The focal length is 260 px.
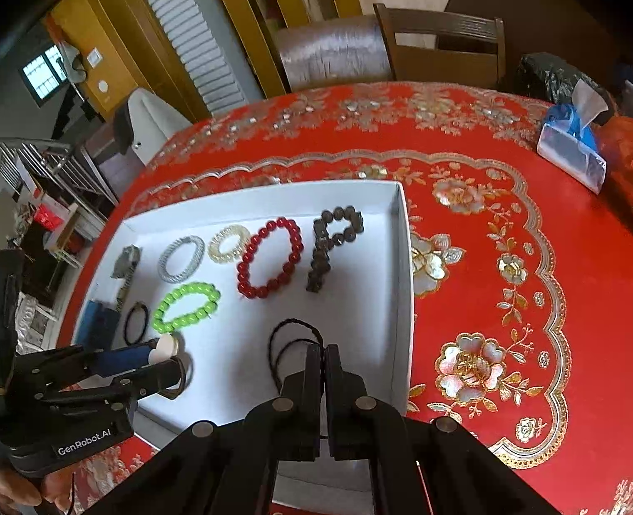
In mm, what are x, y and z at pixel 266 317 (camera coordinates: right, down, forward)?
(-36, 43, 178)

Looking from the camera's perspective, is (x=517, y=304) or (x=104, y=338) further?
(x=104, y=338)

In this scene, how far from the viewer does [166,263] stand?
24.0 cm

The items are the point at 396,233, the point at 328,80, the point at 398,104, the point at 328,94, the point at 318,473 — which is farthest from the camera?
the point at 328,80

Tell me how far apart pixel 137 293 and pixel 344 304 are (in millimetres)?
224

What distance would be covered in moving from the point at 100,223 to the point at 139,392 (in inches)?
101.65

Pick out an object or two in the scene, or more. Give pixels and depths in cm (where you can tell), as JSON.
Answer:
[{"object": "blue tissue pack", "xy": [572, 146]}, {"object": "white tray", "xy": [363, 308], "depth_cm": 16.5}, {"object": "red bead bracelet", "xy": [270, 258]}, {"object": "green bead bracelet", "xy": [187, 306]}]

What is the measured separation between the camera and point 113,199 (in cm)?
82.5

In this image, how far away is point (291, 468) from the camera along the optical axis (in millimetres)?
116

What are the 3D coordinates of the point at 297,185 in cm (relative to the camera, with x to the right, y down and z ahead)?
(-1.5, -5.8, 20.1)

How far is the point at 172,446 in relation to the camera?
0.163ft

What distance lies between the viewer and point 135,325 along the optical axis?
20.8cm

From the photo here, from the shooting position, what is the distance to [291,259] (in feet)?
0.645

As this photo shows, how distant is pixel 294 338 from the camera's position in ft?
0.539

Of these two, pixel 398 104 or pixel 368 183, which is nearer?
pixel 368 183

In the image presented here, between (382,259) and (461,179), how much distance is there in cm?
12.4

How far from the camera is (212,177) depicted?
31.6 centimetres

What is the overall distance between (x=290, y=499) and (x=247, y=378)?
8.7 cm
